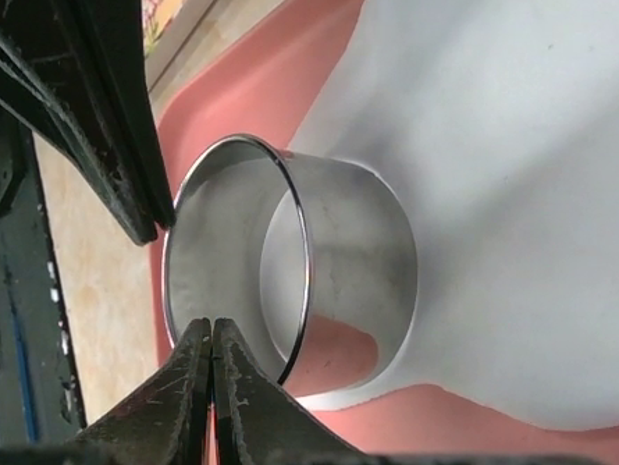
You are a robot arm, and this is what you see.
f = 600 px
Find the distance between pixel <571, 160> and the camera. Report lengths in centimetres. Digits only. 12
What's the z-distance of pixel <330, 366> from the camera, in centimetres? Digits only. 14
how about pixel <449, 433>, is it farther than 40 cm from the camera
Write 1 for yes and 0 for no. 0
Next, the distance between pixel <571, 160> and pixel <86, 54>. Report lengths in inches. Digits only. 4
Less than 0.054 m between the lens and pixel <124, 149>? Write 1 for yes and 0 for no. 0
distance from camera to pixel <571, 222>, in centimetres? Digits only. 12
